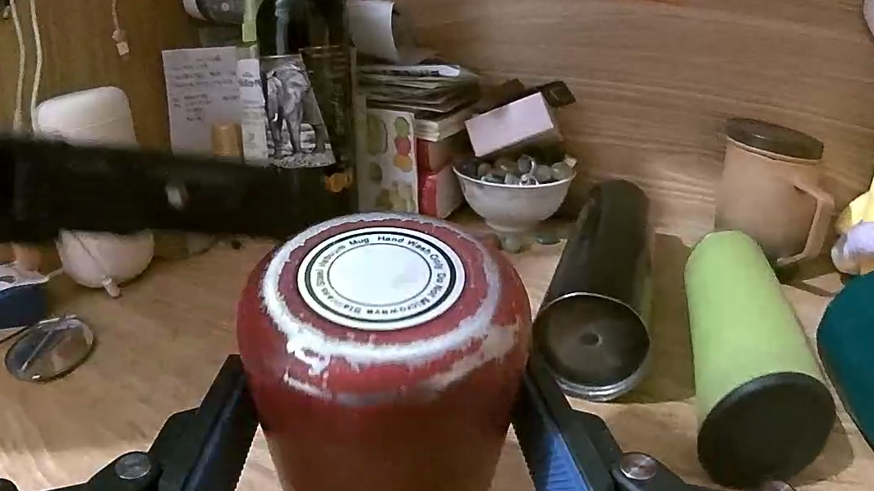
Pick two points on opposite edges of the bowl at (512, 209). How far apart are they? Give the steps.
Actual size ≈ 8.3 cm
Edges: (464, 198), (560, 206)
Size in pixels = √((560 - 464)² + (206 - 198)²) = 96 px
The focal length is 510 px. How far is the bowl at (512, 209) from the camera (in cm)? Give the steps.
Distance = focal length · actual size / size in pixels = 510 · 8.3 / 96 = 44.1 cm
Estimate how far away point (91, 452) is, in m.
0.21
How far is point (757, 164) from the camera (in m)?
0.30
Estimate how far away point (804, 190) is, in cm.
27.5
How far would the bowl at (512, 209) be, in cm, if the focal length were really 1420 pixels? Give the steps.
Distance = focal length · actual size / size in pixels = 1420 · 8.3 / 96 = 122.8 cm
